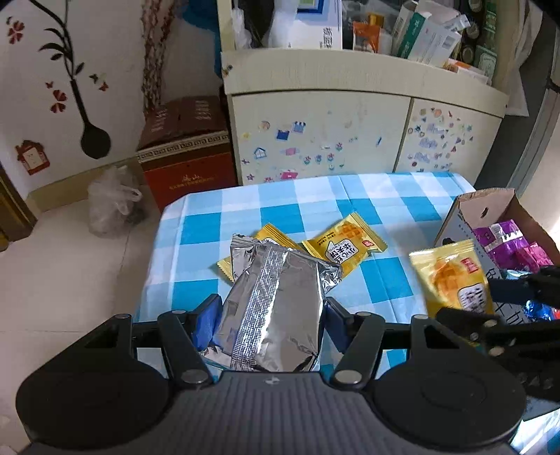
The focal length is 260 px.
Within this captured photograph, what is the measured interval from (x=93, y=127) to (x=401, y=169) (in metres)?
0.912

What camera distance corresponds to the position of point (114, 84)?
58.4 centimetres

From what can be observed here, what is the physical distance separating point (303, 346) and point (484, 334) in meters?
0.100

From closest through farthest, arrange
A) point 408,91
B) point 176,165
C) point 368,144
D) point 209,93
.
1. point 408,91
2. point 368,144
3. point 176,165
4. point 209,93

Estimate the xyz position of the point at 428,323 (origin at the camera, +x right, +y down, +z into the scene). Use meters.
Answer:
(0.058, 0.031, 0.081)

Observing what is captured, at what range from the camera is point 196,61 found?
59.2cm

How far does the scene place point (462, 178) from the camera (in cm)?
41.3

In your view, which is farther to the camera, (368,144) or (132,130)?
(132,130)

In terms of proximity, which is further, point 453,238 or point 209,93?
point 209,93

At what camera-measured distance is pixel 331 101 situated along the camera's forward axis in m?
0.308

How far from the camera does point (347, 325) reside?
0.339 ft

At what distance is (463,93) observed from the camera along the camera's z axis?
0.968ft

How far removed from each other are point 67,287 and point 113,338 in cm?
77.8

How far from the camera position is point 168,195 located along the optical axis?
0.582 m

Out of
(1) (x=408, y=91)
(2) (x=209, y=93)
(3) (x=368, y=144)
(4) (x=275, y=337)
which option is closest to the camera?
(4) (x=275, y=337)

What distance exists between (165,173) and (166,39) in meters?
0.409

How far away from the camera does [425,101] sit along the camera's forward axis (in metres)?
0.311

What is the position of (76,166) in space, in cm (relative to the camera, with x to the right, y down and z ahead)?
(-74.2, -28.4, 75.4)

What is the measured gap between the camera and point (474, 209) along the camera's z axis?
0.881 feet

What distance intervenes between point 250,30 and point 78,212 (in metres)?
0.938

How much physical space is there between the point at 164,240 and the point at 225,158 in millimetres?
286

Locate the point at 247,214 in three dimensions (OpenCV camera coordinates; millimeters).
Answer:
(-33, -37, 357)

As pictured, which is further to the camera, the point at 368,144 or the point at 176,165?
the point at 176,165
